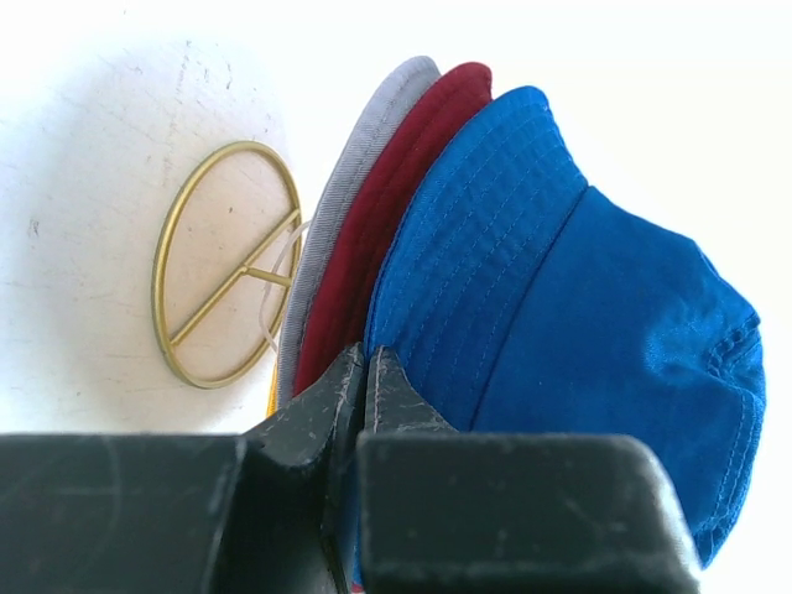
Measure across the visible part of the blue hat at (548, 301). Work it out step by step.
Physical size: about 15.4 cm
Edge pixels: (417, 192), (750, 469)
Size in pixels = sqrt((750 - 417)^2 + (469 - 192)^2) = 433 px
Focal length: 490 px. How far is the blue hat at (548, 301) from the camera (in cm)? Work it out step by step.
Depth = focal length * physical size / size in pixels = 490 * 15.4 / 433 = 17.4 cm
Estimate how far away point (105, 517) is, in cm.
3.1
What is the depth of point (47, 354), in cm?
17.7
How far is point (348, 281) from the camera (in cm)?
15.0
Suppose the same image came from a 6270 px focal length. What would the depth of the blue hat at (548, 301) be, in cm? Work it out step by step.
Depth = focal length * physical size / size in pixels = 6270 * 15.4 / 433 = 223.0 cm
